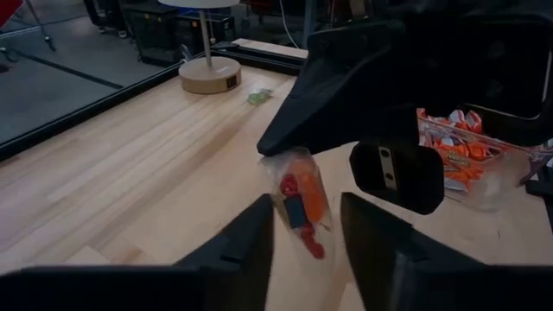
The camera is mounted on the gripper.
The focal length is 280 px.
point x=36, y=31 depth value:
329.4 cm.
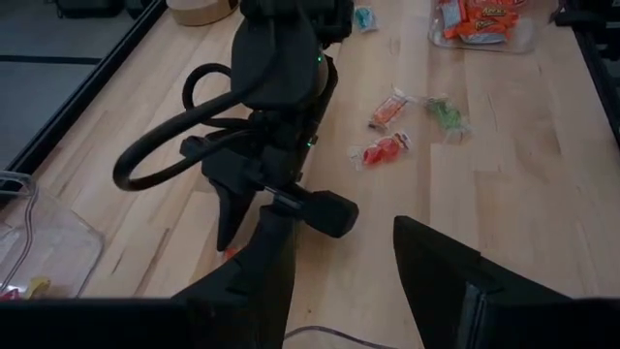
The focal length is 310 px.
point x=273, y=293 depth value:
7.3 cm.
